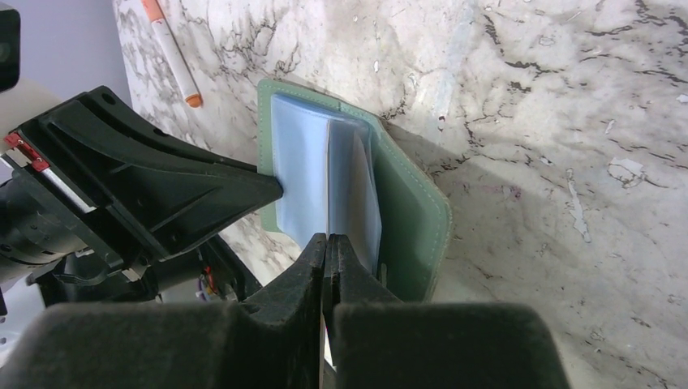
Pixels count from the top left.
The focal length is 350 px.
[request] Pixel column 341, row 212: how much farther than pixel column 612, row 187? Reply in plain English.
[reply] Pixel column 341, row 212 sits deeper in the scene than pixel column 612, row 187, by 0.07 m.
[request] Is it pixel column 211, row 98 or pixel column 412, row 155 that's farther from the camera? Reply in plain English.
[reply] Between pixel column 412, row 155 and pixel column 211, row 98, the one that lies farther from the camera is pixel column 211, row 98.
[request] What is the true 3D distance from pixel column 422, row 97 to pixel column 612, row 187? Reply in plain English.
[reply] A straight line from pixel column 422, row 97 to pixel column 612, row 187 would be 0.07 m long.
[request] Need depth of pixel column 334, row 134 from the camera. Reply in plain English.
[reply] Pixel column 334, row 134 has a depth from the camera of 0.16 m.
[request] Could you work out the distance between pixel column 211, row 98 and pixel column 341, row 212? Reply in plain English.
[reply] The real-world distance between pixel column 211, row 98 and pixel column 341, row 212 is approximately 0.19 m.
